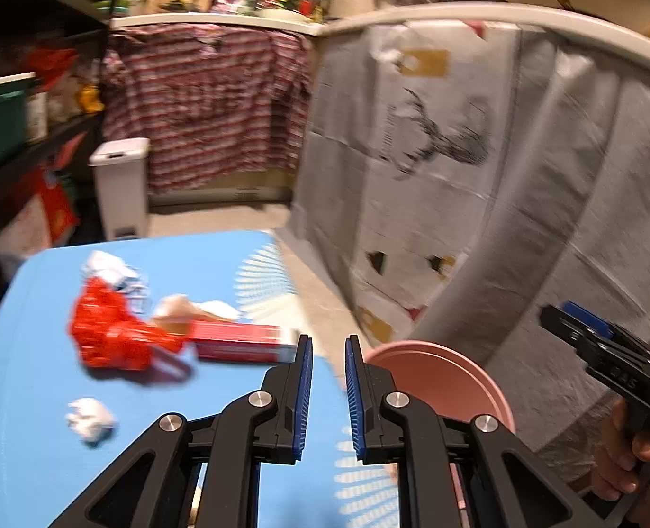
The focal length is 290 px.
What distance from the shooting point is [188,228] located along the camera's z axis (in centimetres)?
104.9

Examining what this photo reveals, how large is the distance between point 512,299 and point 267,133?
1025mm

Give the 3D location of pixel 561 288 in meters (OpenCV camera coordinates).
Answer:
(0.332, 0.033, 0.311)

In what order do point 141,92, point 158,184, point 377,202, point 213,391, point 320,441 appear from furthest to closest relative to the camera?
point 158,184, point 141,92, point 377,202, point 213,391, point 320,441

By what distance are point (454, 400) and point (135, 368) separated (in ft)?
1.436

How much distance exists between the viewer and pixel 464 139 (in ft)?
1.372

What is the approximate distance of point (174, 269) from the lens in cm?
37.6

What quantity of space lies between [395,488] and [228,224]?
3.600ft

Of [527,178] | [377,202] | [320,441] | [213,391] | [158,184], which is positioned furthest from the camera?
[158,184]

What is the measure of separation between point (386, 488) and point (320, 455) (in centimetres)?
6.7

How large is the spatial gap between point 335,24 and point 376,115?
0.534 m

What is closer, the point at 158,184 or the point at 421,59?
the point at 421,59

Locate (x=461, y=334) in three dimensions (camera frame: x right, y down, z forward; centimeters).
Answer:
(22.2, 11.4, 42.9)

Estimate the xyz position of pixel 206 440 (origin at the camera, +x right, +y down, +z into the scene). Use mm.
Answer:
(-33, 48, 65)

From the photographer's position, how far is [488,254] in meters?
0.373

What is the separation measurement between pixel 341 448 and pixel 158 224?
3.619 feet

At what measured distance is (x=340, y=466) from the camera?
20.7 cm

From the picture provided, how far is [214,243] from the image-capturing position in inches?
17.66

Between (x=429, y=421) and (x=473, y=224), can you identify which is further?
(x=473, y=224)

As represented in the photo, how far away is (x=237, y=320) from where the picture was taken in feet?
1.014

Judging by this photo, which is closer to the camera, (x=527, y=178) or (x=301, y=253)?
(x=527, y=178)

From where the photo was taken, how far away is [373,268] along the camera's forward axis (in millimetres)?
688

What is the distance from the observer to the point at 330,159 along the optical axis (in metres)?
0.878
